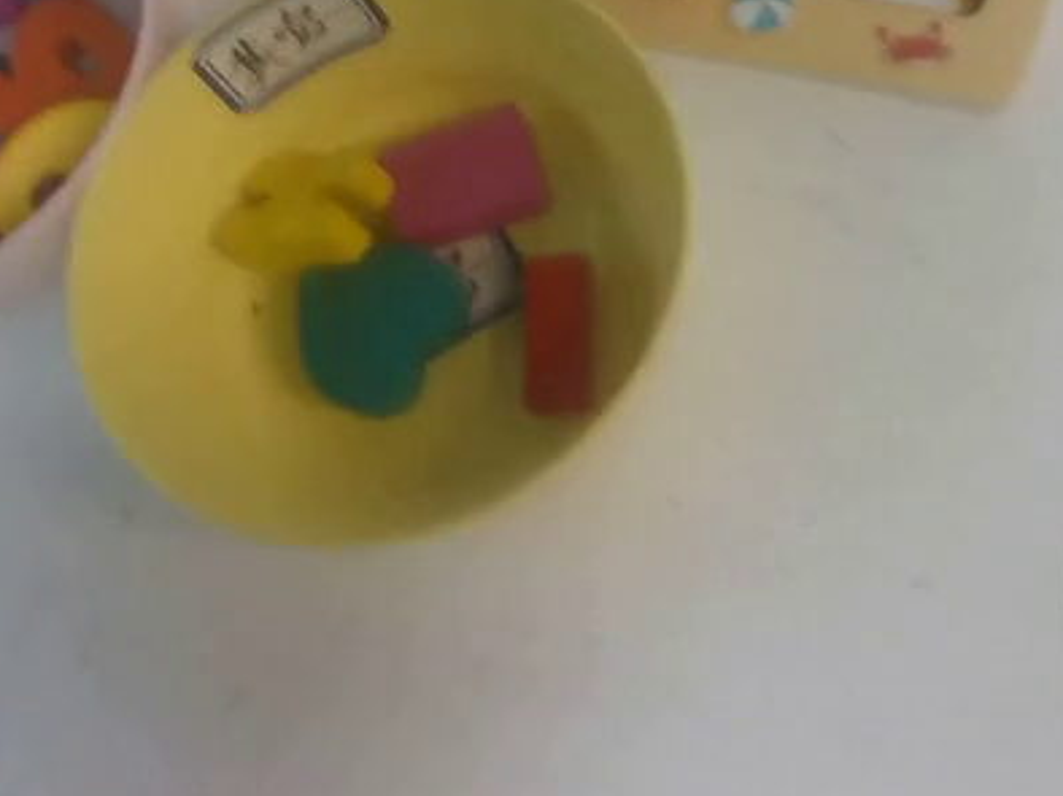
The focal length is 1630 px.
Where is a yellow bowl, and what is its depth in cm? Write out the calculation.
Location: (184, 338)
Edge pixels: (92, 395), (668, 112)
Apparent span = √((668 − 92)² + (395 − 112)²) = 642 px
Real span ≈ 12.3 cm
Depth = focal length × real span / apparent span = 1630 × 12.3 / 642 = 31.2 cm
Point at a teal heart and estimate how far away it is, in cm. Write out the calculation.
Location: (376, 317)
Edge pixels: (321, 389), (421, 252)
Apparent span = √((421 − 321)² + (389 − 252)²) = 170 px
Real span ≈ 3.5 cm
Depth = focal length × real span / apparent span = 1630 × 3.5 / 170 = 33.6 cm
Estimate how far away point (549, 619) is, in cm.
31.9
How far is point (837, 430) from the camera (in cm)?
31.9
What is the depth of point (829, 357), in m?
0.325
